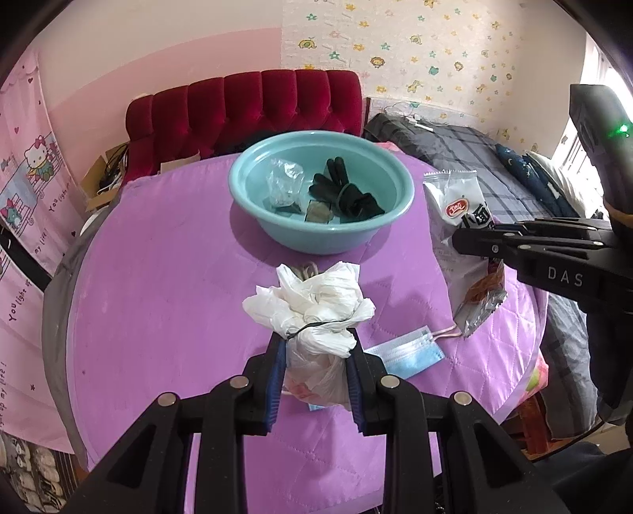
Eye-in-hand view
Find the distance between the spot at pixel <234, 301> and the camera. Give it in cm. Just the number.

30.1

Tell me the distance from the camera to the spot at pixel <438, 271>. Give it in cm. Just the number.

34.1

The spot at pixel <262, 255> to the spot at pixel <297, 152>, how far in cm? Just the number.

21.1

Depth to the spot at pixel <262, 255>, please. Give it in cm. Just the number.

34.5

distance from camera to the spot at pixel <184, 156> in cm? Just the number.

95.6

